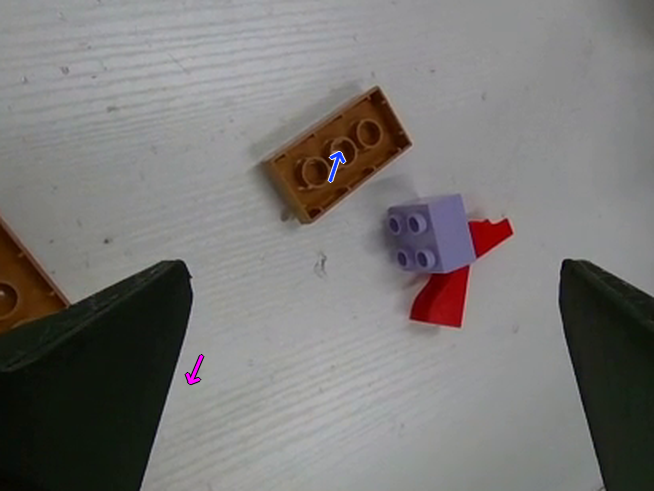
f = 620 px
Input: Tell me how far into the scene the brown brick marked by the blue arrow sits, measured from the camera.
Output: 0.272 m
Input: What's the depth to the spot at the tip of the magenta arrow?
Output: 0.250 m
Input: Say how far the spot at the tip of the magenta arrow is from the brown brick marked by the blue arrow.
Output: 0.112 m
